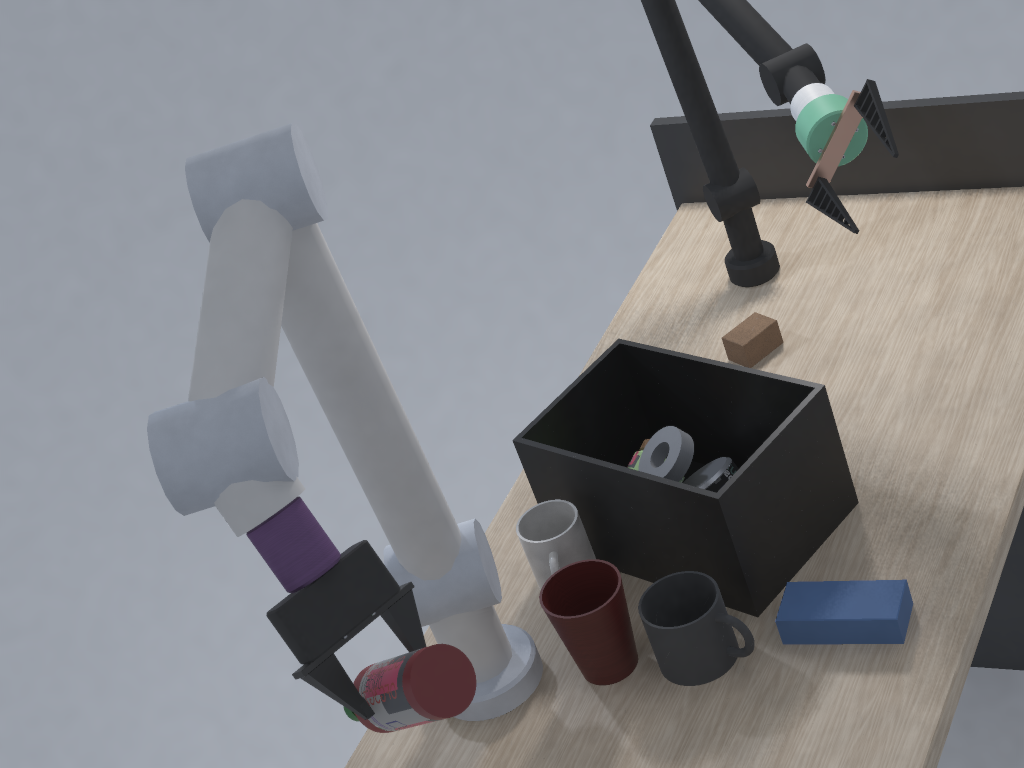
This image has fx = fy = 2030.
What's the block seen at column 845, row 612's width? 0.07 m.
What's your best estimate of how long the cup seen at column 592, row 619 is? 0.13 m.
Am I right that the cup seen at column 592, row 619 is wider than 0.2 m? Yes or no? No.
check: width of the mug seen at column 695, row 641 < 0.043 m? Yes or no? No.
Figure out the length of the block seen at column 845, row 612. 0.14 m.
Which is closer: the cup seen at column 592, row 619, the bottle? The bottle.
